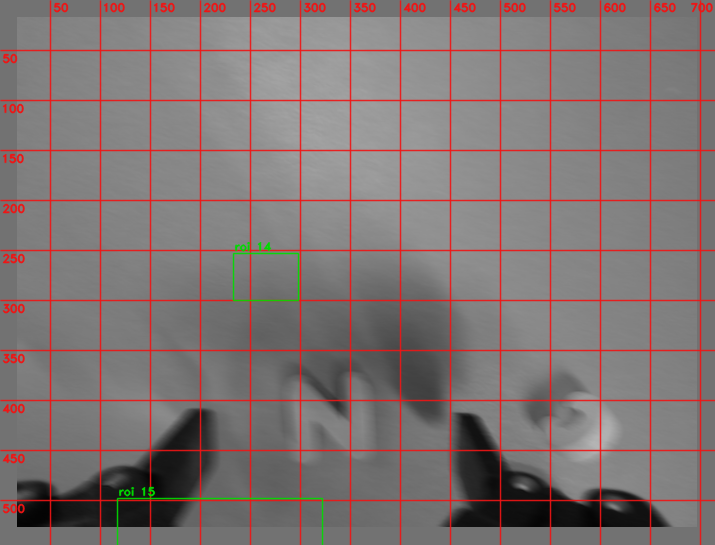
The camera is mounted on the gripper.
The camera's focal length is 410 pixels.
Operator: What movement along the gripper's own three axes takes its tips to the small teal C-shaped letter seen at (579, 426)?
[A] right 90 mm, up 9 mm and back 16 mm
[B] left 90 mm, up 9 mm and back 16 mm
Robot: A
